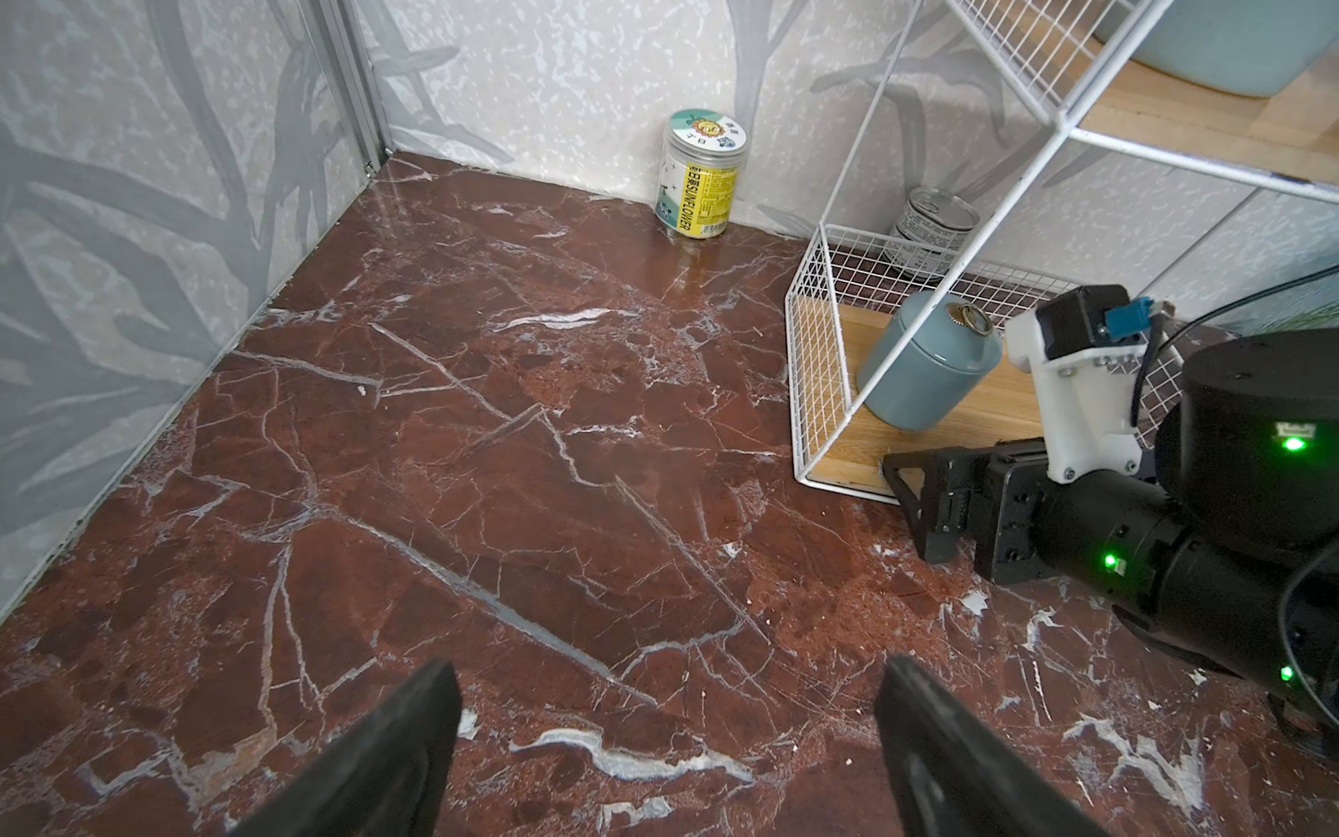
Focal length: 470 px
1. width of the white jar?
roughly 7.5 centimeters
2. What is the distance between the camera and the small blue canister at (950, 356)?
roughly 31.1 centimeters
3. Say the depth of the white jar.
roughly 44.0 centimeters
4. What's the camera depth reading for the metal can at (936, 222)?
roughly 47.8 centimeters
